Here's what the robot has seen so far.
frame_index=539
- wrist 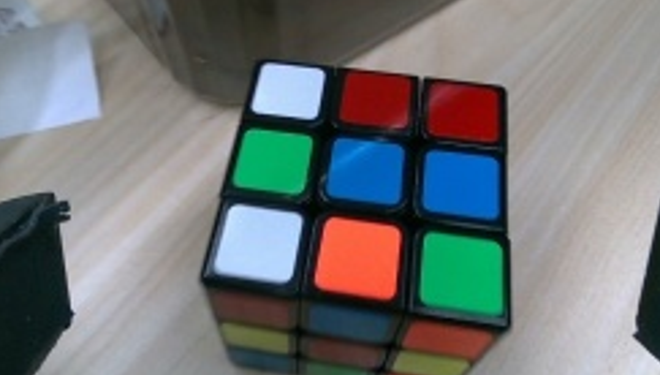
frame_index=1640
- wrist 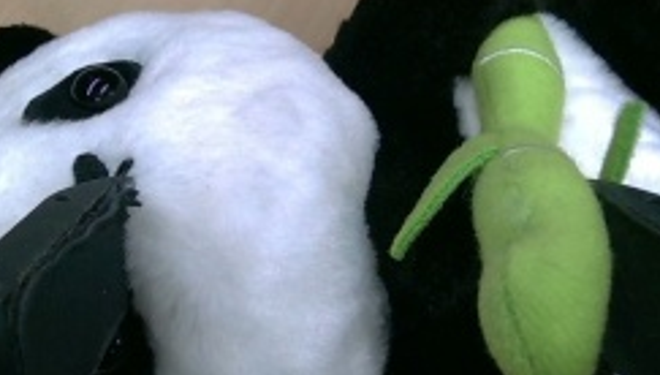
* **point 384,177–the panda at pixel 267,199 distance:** 3.4 centimetres
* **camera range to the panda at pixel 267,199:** 9.8 centimetres
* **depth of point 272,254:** 10.1 centimetres
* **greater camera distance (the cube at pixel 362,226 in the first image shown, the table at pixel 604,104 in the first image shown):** The table
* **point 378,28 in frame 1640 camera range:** 14.5 centimetres
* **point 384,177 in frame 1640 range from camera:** 12.5 centimetres
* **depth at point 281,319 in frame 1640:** 10.6 centimetres
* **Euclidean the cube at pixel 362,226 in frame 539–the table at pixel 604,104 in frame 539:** 13.2 centimetres
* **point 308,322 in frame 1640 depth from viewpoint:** 9.7 centimetres
